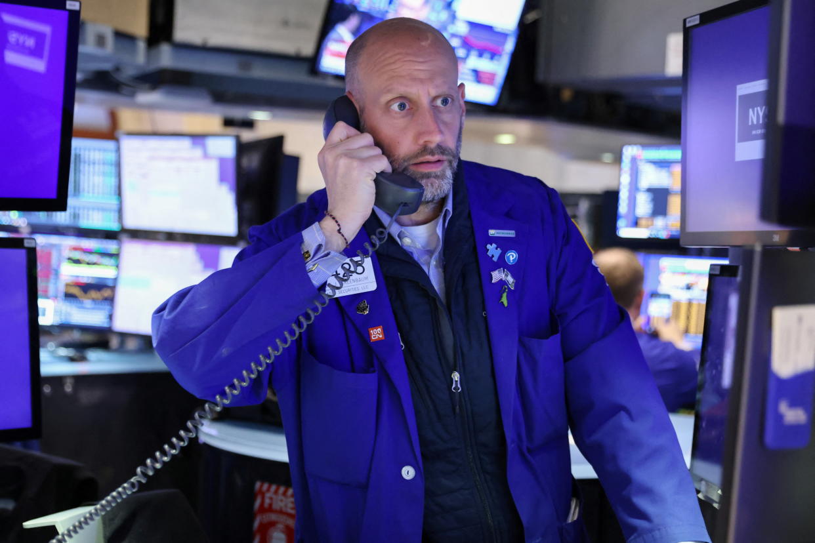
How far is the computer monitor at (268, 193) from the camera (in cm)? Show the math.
Endpoints: (244, 141), (244, 238)
Actual span ≈ 36.4 cm
Span in the image = 238 − 141 = 97 px
Focal length ≈ 810 px
Depth = focal length × actual span / span in the image = 810 × 36.4 / 97 = 304.0 cm
